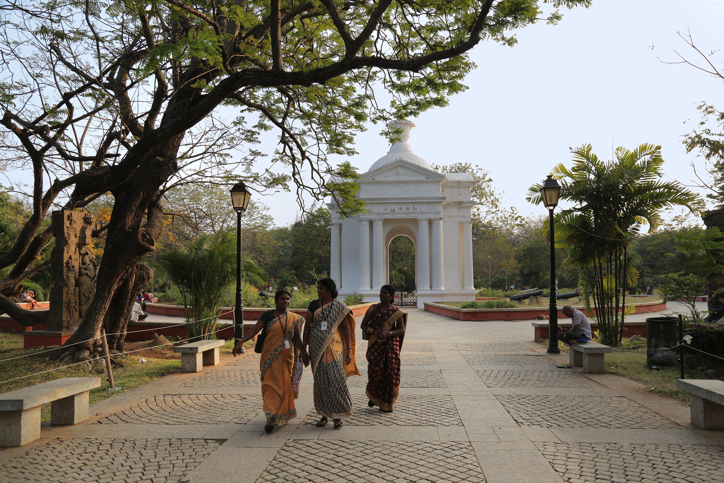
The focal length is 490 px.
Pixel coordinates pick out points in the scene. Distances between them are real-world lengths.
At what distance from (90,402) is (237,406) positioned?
7.05ft

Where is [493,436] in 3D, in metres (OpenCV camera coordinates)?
(1.33, 1.97, 4.92)

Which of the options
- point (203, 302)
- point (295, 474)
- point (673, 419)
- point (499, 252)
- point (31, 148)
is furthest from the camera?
point (499, 252)

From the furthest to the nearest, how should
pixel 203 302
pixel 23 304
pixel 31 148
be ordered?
pixel 23 304 > pixel 203 302 > pixel 31 148

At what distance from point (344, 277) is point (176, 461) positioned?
1177 inches

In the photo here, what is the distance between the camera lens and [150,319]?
21281mm

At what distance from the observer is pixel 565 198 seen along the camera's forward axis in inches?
459

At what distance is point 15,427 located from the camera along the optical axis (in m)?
4.76

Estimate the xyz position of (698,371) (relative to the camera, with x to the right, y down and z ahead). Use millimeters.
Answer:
(5366, 2076, 7785)

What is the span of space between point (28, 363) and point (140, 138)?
4.58m

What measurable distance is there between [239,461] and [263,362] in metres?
1.15

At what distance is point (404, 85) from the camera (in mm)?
9750

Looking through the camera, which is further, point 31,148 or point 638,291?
point 638,291

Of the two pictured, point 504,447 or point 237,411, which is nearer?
point 504,447

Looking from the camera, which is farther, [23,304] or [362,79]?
[23,304]

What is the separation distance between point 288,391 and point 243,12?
5825 millimetres

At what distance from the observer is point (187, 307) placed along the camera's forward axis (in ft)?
40.1

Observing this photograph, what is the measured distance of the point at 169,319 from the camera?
69.2 ft

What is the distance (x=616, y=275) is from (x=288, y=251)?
51814mm

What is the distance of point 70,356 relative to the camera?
8680mm

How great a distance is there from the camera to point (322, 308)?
5414 millimetres

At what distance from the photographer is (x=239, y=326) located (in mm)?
11258

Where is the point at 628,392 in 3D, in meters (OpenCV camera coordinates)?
(3.79, 2.15, 6.95)
